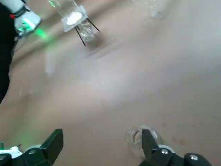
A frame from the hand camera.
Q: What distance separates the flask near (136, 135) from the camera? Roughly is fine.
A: 41 centimetres
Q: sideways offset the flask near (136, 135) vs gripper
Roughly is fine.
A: Right by 9 centimetres
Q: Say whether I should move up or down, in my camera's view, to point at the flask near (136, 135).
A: Down
